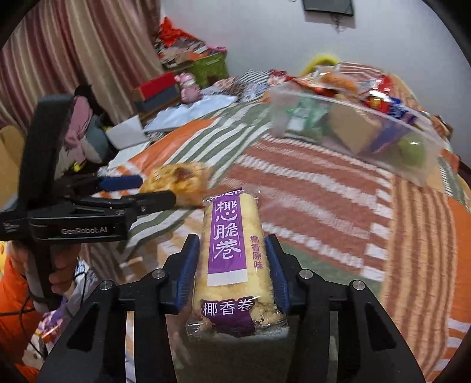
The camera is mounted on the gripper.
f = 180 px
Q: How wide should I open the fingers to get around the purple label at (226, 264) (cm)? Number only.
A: 2.1
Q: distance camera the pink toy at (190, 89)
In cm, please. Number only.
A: 94.6
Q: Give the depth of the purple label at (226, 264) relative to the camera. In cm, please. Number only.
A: 9.3
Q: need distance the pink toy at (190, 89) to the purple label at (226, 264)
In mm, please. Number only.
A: 1112
